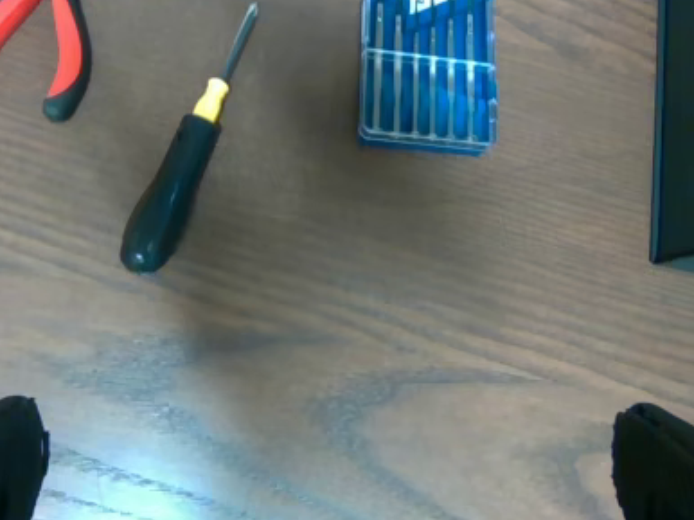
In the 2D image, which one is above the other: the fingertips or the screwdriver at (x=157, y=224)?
The screwdriver at (x=157, y=224)

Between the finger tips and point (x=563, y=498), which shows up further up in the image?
The finger tips

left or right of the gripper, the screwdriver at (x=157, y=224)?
Left

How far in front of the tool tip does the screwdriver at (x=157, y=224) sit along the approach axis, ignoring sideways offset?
About 16.3 cm

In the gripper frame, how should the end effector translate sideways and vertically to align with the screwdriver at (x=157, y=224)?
Left by 7.8 cm; down by 4.1 cm

